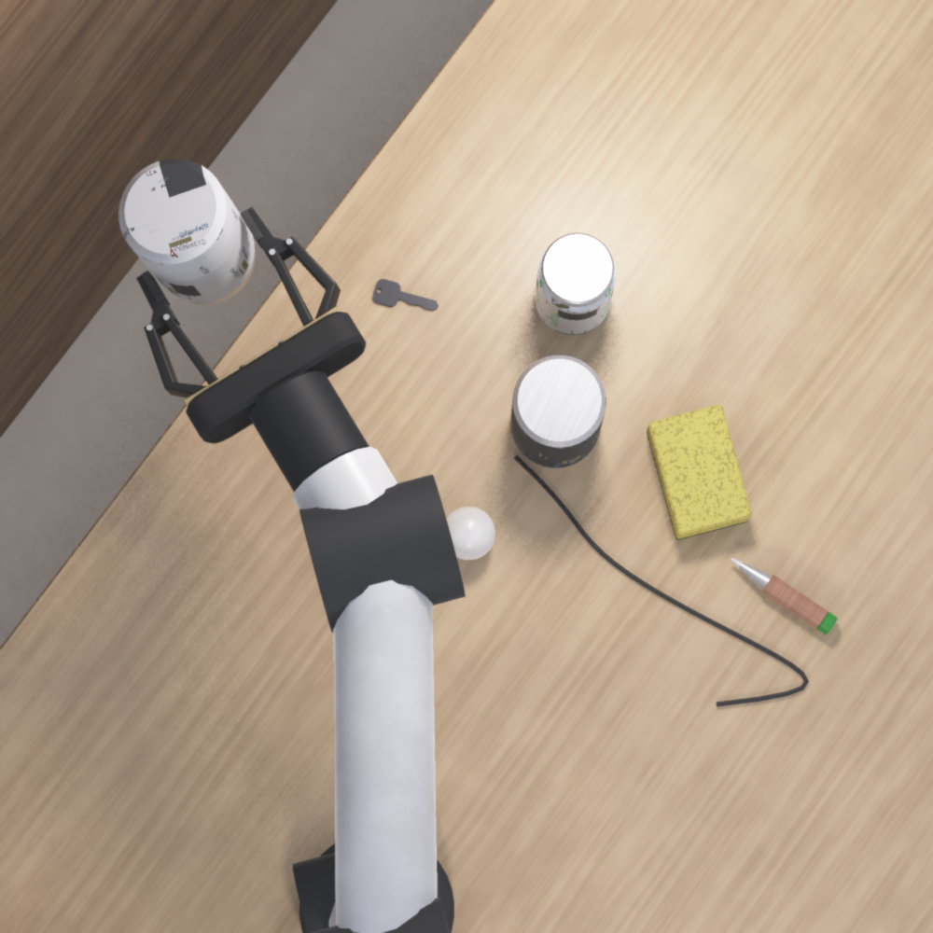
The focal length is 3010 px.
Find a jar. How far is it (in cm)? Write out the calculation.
Position in the image: (187, 231)
Endpoints: (144, 262), (232, 201)
Span in pixels = √((232 - 144)² + (262 - 201)²) = 107 px
Physical span ≈ 7.9 cm
Distance from the camera = focal length · physical span / span in pixels = 3010 · 7.9 / 107 = 222.2 cm
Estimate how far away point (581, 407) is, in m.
2.371
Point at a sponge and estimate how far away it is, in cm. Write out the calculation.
Position in the image: (699, 472)
Endpoints: (683, 414), (715, 530)
Span in pixels = √((715 - 683)² + (530 - 414)²) = 120 px
Physical span ≈ 9.8 cm
Distance from the camera = focal length · physical span / span in pixels = 3010 · 9.8 / 120 = 245.8 cm
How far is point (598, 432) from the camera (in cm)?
241.6
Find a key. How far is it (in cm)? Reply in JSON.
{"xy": [396, 295], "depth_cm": 249.4}
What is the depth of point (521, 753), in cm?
243.7
